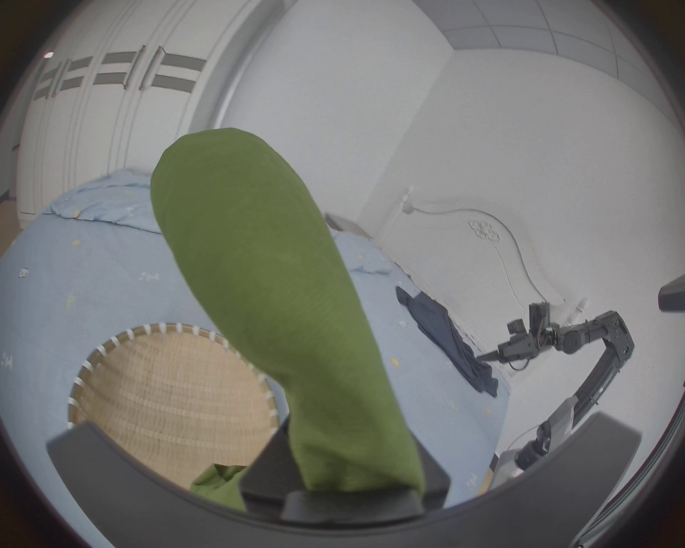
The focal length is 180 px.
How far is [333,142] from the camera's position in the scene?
55.72 inches

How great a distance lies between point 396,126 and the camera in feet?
4.99

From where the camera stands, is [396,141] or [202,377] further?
[396,141]

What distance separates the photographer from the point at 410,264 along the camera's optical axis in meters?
1.35

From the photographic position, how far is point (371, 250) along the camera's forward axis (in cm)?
111.7

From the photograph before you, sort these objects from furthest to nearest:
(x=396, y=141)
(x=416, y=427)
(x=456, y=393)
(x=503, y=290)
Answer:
(x=396, y=141)
(x=503, y=290)
(x=456, y=393)
(x=416, y=427)

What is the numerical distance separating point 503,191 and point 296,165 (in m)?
1.53

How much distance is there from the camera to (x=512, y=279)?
786 mm

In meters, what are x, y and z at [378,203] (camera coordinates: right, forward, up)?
(0.363, 1.772, 0.716)

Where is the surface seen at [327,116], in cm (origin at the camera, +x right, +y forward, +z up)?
(-12.7, 125.3, 132.0)

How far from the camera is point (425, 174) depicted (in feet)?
4.36

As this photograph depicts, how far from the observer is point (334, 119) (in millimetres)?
1289

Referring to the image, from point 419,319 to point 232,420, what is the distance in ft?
2.59

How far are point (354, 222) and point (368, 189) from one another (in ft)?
1.25

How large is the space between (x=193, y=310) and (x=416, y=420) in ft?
1.87

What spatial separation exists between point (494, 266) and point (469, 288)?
197 mm

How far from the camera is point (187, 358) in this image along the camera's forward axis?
22.7 cm

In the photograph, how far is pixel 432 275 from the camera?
1195mm

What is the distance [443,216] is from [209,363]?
1412 millimetres

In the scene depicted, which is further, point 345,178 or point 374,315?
point 345,178

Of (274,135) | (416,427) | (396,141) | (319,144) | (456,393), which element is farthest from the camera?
(396,141)

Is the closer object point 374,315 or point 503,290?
point 374,315

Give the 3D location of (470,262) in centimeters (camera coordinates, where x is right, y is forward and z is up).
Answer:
(78.5, 99.3, 7.6)
